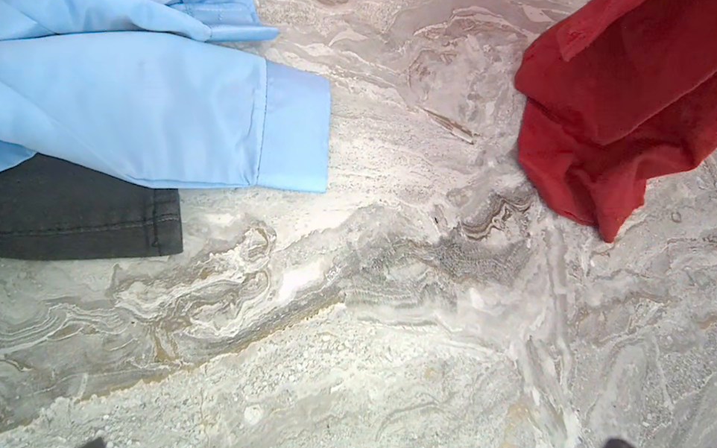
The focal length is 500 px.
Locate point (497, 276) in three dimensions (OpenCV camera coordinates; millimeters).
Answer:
(108, 37, 395)

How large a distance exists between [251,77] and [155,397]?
205 mm

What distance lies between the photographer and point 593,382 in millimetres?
395

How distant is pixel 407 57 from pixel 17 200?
31.0cm

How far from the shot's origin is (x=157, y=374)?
0.293 m

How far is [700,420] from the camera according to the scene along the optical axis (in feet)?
1.373

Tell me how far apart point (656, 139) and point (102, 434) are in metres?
0.463

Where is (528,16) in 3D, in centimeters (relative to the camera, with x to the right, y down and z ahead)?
(17.7, -20.4, 51.1)

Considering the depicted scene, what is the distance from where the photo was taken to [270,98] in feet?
1.179

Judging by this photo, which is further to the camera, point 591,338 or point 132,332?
point 591,338

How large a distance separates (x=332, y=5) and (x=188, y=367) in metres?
0.296

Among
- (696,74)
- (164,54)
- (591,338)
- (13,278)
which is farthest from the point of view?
(591,338)

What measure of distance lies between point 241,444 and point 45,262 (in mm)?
150

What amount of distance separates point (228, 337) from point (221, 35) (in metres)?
0.194

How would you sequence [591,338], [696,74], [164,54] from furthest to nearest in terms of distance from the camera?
[591,338]
[696,74]
[164,54]

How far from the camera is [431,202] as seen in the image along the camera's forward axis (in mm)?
396

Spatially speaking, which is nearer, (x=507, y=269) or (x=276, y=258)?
(x=276, y=258)

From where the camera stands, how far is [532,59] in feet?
1.500

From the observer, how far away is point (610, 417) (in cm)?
39.0

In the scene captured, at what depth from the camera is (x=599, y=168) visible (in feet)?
1.426

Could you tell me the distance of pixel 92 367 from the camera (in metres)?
0.283

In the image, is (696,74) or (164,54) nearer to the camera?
(164,54)

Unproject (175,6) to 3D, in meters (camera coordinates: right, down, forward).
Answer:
(-0.133, -0.148, 0.351)
